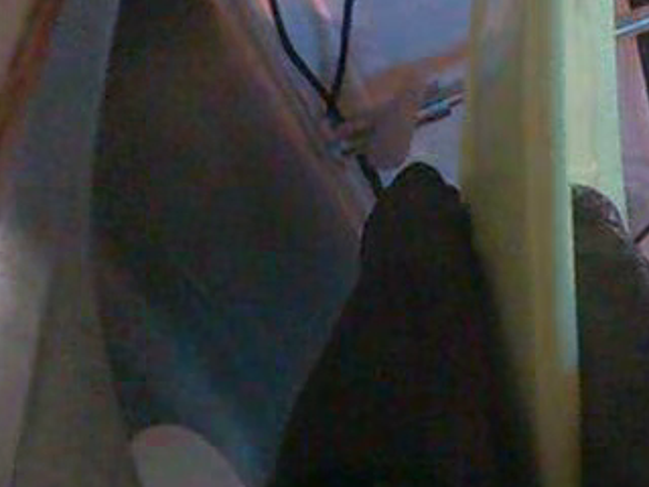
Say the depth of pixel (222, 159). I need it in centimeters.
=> Around 49.8cm.
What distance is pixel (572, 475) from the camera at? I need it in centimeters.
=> Roughly 6.2cm.
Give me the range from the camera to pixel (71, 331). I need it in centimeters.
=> Roughly 18.6cm.
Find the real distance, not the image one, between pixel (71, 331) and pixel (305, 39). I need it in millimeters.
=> 396mm
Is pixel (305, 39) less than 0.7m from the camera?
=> Yes
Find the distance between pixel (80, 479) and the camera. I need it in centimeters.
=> Looks like 17.3cm.
